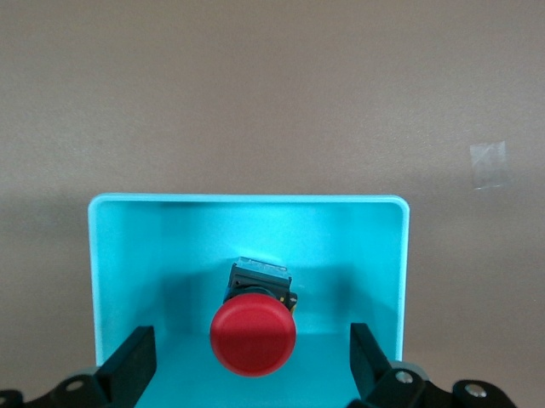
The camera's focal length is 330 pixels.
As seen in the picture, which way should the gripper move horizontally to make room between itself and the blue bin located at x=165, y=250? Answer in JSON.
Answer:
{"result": "right"}
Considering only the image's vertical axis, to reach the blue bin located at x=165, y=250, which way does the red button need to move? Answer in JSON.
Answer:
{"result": "up"}
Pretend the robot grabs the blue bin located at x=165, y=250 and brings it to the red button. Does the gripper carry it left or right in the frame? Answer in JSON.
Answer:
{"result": "right"}
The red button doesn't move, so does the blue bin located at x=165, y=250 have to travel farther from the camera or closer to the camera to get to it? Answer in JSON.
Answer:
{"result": "closer"}
